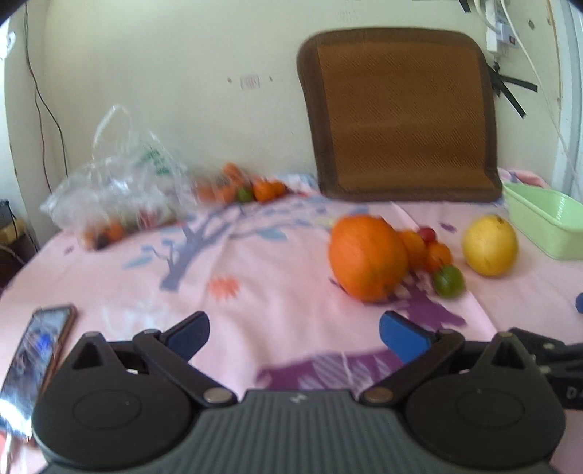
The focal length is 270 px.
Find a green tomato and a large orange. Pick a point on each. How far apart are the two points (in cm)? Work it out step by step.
Green tomato: at (448, 280), depth ≈ 20.2 cm
Large orange: at (367, 254), depth ≈ 19.0 cm
Gap in the image plane ≈ 7.9 cm
Depth gap = 20.2 - 19.0 = 1.2 cm
Straight-line distance = √(gap in the image plane² + depth gap²) = √(7.9² + 1.2²) = 8.0 cm
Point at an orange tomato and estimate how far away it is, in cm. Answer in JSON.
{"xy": [438, 257], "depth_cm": 23.1}
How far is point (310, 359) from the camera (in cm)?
17.5
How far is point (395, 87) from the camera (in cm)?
40.7
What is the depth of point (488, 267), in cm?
21.1
